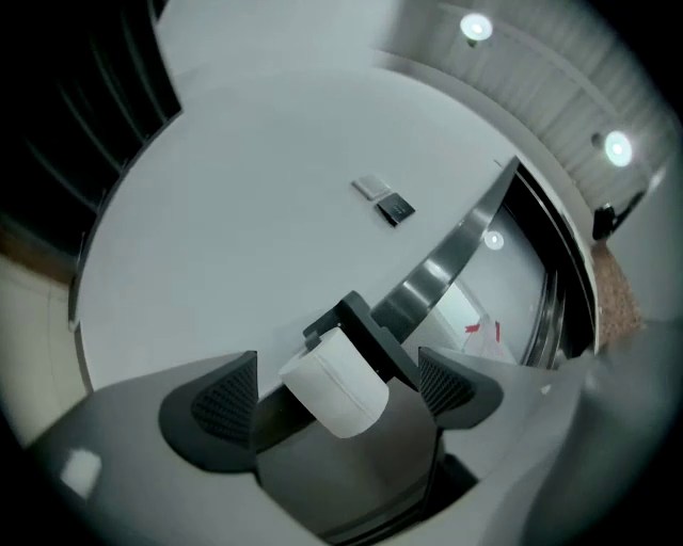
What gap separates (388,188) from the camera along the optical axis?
0.451m

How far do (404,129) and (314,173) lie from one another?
1.976 ft

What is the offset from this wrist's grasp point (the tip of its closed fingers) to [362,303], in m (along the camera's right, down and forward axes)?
(0.019, -0.013, 0.093)

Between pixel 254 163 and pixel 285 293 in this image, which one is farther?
pixel 254 163

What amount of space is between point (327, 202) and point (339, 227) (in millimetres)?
88

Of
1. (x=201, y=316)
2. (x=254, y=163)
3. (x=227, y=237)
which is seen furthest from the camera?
(x=254, y=163)

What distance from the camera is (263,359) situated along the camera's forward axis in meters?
0.288

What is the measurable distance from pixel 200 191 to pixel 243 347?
19.77 inches

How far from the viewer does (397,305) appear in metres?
0.300

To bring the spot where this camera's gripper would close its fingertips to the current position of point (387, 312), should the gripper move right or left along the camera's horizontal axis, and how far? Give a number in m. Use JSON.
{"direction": "right", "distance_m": 0.080}

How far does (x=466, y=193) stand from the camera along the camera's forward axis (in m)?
0.512

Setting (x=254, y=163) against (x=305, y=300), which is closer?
(x=305, y=300)

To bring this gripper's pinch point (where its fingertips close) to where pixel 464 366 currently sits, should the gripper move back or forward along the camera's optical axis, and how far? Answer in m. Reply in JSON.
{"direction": "back", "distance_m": 0.061}

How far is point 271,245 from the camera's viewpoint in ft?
1.185

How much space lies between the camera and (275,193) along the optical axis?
16.09 inches

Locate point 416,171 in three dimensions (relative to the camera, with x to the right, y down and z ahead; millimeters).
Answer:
(277, -372, 505)

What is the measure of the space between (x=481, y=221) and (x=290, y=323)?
2.082 feet

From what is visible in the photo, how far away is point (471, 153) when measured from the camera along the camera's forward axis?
2.217 feet

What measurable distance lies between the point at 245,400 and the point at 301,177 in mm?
516

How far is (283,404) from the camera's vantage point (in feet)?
0.739

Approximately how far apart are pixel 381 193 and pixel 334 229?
19.1 cm

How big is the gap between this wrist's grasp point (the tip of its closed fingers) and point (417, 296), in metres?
0.248

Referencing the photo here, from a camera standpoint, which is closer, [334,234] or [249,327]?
[249,327]

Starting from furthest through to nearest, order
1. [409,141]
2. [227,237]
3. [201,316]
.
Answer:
1. [409,141]
2. [227,237]
3. [201,316]

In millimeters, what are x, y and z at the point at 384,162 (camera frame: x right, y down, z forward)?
(153, -388, 497)

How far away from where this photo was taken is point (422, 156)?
550 mm

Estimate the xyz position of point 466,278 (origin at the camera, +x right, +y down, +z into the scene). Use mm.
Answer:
(550, 32, 603)
